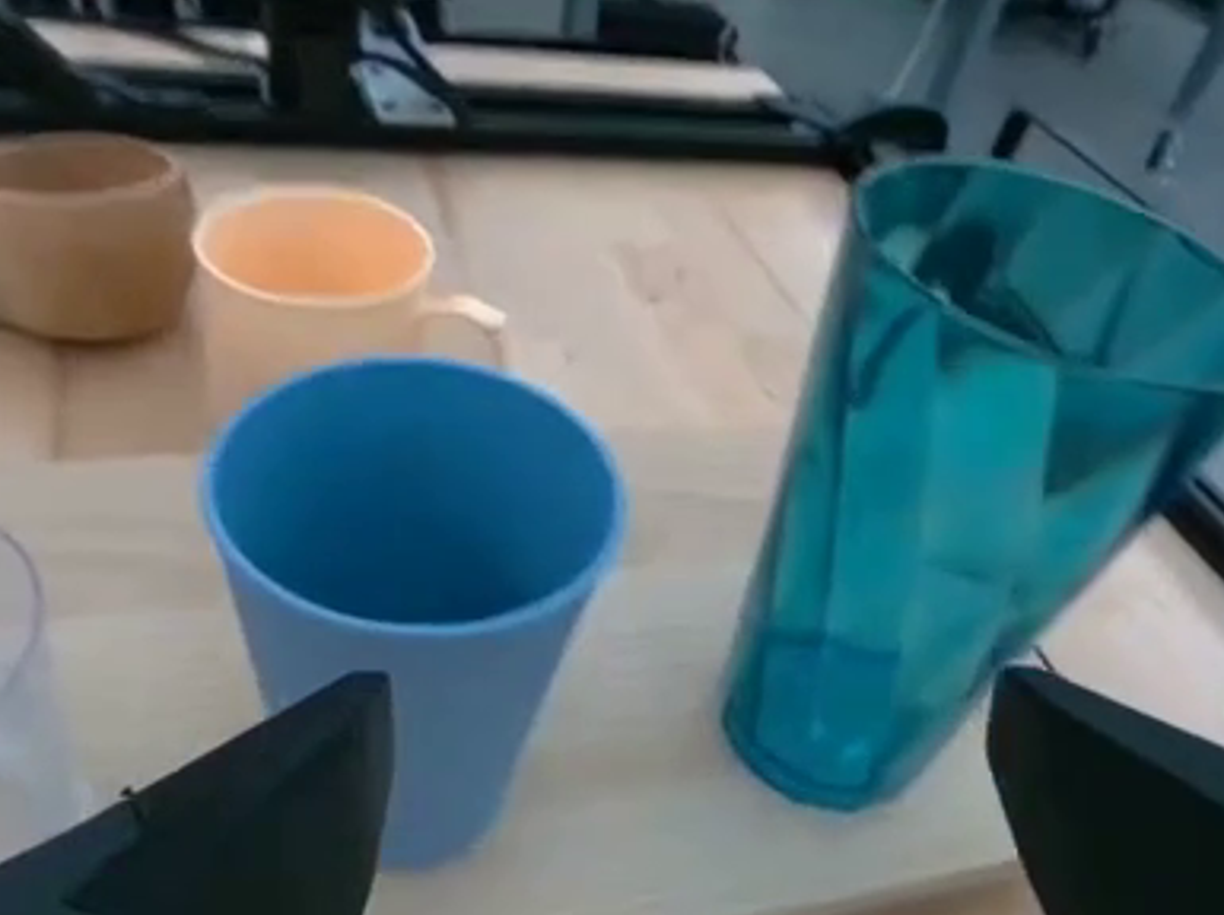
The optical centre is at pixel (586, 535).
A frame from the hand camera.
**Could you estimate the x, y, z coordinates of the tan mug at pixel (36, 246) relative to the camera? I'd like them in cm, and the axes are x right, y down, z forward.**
(-22.4, -11.6, 41.2)

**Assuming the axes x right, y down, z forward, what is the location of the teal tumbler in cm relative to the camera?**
(8.6, -2.1, 18.0)

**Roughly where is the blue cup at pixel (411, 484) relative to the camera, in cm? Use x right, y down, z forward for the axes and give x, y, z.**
(-4.3, -1.2, 24.7)

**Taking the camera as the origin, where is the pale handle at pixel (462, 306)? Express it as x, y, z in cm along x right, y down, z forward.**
(-4.8, -8.5, 38.4)

